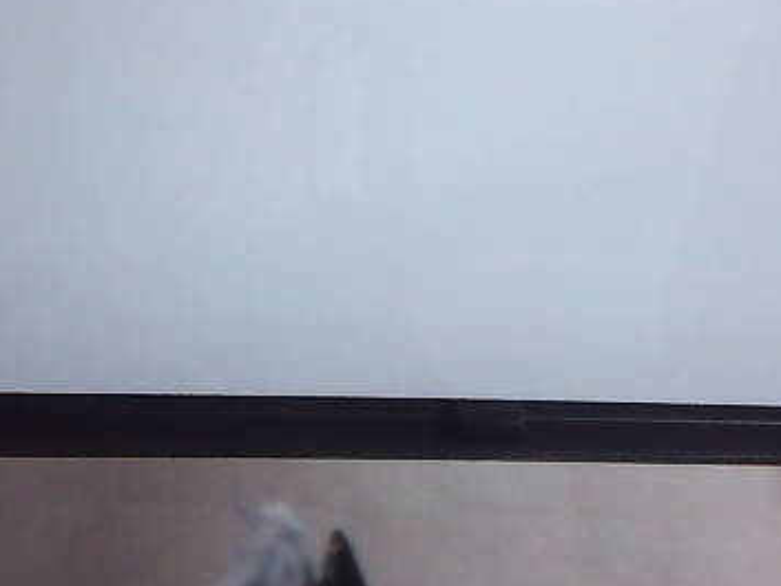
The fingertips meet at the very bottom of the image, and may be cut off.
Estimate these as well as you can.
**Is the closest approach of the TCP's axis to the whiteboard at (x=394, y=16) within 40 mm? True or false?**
False

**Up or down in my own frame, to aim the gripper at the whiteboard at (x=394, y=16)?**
Move the gripper down.

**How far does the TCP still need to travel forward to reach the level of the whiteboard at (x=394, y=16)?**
Estimated 317 mm.

